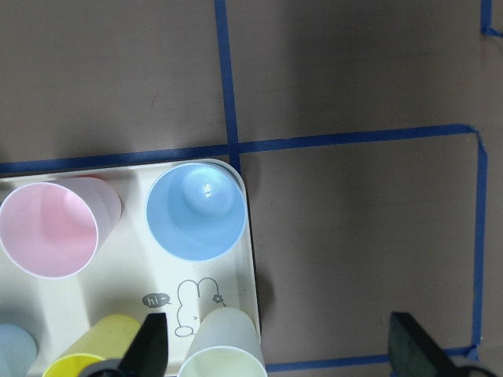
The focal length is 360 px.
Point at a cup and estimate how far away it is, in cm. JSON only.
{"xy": [56, 223], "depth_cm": 33.2}
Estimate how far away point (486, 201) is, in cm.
36.1
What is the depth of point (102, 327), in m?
0.341
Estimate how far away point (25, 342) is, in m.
0.366
